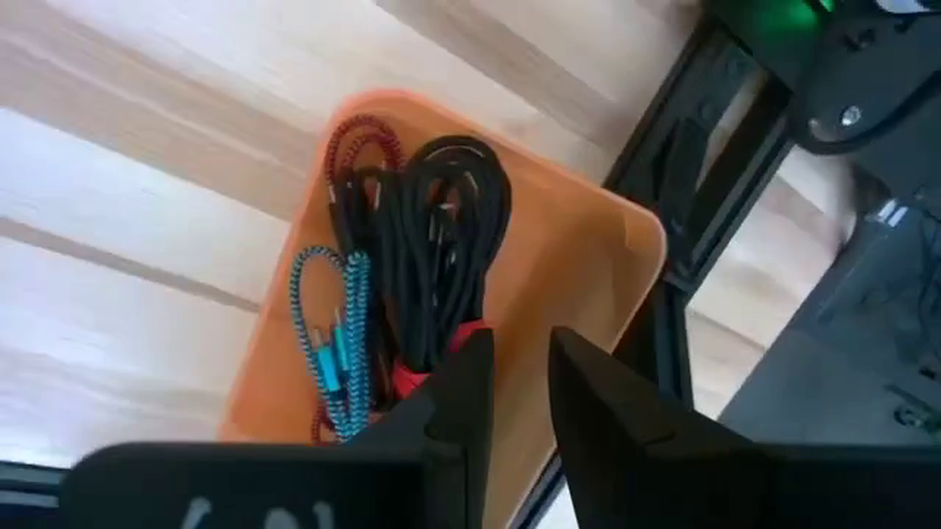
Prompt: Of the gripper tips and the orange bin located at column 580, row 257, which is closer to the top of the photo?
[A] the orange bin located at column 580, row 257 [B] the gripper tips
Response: A

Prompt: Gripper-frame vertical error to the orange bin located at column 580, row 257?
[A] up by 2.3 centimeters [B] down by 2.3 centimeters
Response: B

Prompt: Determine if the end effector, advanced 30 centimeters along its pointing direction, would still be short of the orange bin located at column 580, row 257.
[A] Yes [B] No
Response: B

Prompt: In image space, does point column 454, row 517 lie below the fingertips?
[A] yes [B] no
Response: A

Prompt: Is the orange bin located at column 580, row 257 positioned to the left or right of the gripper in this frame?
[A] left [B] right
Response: B

